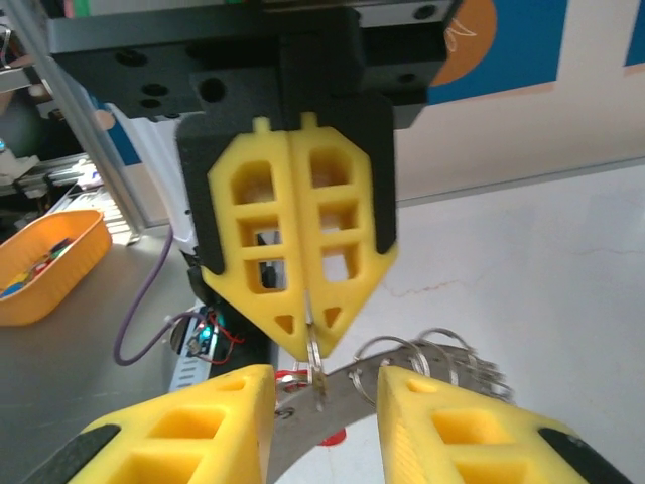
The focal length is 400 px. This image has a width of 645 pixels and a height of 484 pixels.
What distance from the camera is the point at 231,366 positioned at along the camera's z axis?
0.46 metres

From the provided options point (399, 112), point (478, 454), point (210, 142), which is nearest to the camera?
point (478, 454)

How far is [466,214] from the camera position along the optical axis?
0.62 metres

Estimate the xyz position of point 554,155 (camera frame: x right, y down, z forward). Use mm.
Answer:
(443, -163, 743)

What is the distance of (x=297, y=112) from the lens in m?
0.09

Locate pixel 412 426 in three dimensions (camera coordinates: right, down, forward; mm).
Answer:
(15, 30, 65)

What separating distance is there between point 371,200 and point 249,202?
3.2 centimetres

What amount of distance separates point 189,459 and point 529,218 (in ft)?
2.05

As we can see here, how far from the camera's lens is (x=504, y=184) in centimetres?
69.8

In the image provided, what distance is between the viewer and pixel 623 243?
508mm

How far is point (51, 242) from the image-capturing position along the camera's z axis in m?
0.75

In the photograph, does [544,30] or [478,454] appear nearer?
[478,454]

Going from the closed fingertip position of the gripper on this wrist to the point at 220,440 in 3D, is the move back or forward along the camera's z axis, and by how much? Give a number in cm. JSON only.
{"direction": "back", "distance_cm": 3.3}

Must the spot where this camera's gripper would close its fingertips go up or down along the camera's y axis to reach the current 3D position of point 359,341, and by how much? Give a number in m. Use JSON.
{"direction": "down", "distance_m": 0.083}

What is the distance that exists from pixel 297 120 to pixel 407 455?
0.07m

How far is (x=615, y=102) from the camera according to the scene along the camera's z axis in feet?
2.25

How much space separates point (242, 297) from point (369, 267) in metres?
0.03

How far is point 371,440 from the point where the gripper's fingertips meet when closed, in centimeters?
31.7

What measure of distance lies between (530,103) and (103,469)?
78.7 centimetres

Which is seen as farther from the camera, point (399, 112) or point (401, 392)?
point (399, 112)

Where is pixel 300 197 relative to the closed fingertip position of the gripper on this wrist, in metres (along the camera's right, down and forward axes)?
(-0.006, -0.045, 0.003)

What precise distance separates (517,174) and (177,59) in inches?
31.31

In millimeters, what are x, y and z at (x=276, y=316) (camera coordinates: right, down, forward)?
(-11, 19, 104)

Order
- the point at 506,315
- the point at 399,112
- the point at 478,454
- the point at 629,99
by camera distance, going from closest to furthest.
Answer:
the point at 478,454, the point at 399,112, the point at 506,315, the point at 629,99

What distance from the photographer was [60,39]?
0.09 meters

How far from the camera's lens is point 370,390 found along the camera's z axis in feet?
0.39

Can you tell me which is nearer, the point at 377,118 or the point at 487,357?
the point at 377,118
